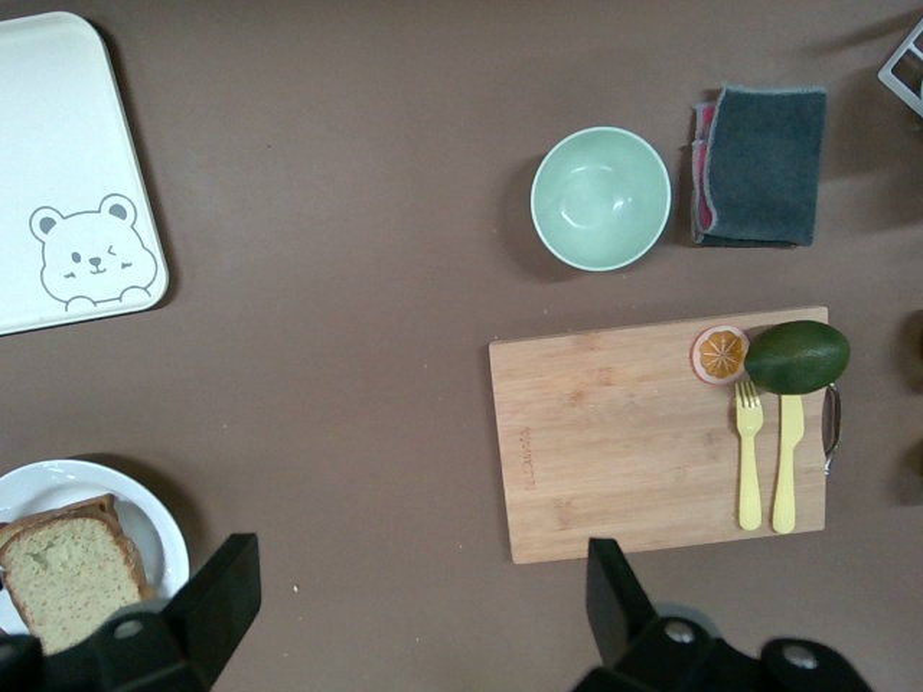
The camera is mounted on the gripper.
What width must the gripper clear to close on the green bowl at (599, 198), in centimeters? 12.0 cm.
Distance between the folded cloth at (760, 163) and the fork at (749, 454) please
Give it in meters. 0.280 m.
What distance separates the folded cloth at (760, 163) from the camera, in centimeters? 49.9 cm.
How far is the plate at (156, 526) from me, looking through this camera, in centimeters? 56.9 cm.
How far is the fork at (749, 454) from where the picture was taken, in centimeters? 55.6 cm.
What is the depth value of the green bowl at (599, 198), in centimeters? 51.4 cm.
